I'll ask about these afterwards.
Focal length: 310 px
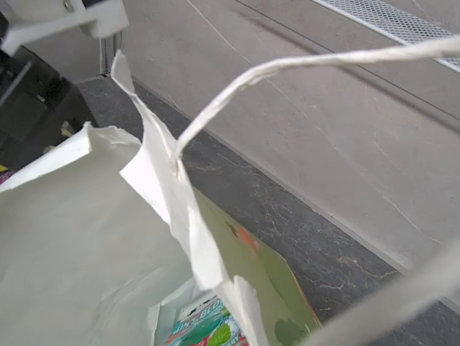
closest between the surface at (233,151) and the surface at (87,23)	the surface at (87,23)
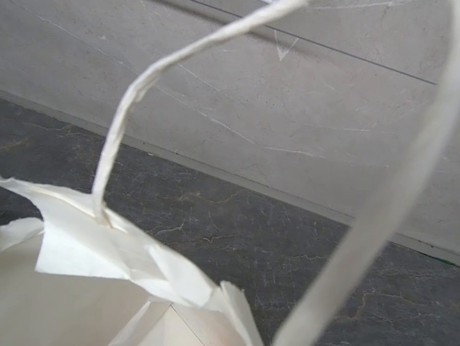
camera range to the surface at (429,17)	320 mm
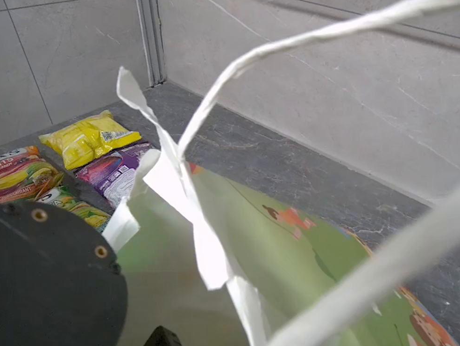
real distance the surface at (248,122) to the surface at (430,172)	369 mm
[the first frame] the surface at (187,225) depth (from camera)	106 mm
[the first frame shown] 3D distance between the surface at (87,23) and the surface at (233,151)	393 mm
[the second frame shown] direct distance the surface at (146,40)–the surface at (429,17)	350 mm
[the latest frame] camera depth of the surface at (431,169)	490 mm
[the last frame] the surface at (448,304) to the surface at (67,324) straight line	420 mm
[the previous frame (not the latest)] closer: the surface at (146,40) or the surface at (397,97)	the surface at (397,97)
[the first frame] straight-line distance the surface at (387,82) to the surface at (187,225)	429 mm
